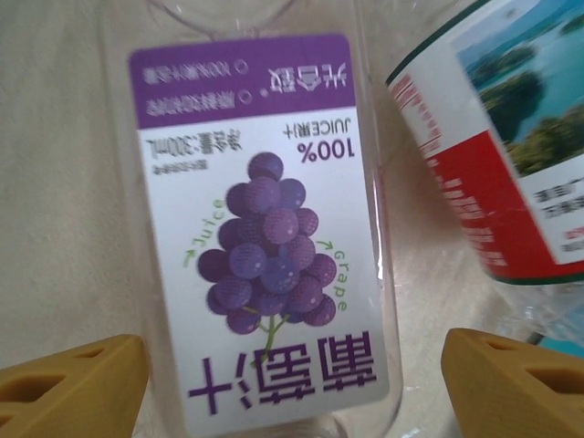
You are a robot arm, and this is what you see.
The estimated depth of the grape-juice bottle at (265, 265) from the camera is 0.086 metres.
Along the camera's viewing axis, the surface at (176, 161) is 0.082 metres out.
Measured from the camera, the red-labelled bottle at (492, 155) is 0.084 metres away.
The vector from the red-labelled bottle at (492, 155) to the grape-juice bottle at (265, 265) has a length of 0.060 metres.
